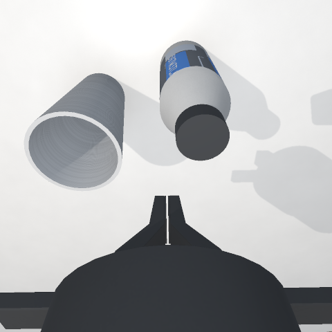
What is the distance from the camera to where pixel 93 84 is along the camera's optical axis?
8.58 inches

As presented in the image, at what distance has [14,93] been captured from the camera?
0.866 feet

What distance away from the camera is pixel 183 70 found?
0.561 feet

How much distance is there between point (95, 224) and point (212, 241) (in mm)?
181

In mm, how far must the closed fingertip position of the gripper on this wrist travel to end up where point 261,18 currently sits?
197

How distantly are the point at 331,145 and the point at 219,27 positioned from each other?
0.19 m

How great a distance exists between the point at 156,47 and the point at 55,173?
5.64 inches

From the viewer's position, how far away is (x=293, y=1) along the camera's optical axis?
221mm

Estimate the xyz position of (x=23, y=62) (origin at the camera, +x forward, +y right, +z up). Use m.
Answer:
(0.246, -0.134, 0.098)

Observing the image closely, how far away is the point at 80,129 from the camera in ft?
0.81

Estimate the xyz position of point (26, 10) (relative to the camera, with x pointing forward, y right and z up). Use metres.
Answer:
(0.221, -0.118, 0.132)

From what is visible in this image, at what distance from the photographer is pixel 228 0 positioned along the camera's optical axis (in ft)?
0.72

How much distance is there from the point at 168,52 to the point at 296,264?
0.42 metres

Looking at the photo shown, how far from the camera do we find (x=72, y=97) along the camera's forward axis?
0.616 feet

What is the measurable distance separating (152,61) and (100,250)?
0.31 meters

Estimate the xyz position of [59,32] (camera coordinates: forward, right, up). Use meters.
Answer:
(0.232, -0.095, 0.118)

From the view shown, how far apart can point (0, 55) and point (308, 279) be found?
57.4 cm

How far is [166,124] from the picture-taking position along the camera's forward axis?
0.586 ft

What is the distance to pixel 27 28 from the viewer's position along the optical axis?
229mm
